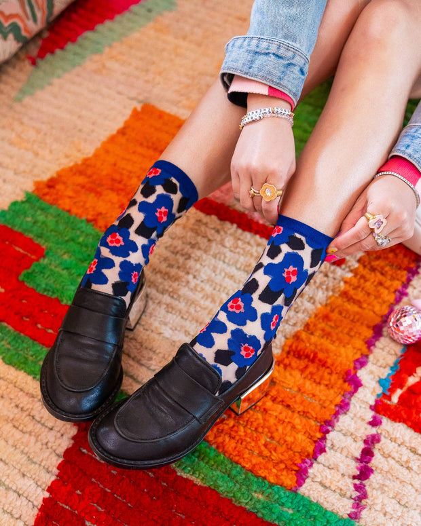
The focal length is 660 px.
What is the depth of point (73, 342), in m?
0.878
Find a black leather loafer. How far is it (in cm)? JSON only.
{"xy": [170, 411], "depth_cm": 84.1}
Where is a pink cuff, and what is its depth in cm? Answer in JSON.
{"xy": [257, 89], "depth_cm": 84.4}
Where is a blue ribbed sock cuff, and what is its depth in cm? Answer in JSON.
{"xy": [305, 231], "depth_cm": 85.8}
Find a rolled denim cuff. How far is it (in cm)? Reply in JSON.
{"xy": [265, 64], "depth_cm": 83.0}
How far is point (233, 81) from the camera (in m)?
0.870
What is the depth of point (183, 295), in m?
1.030
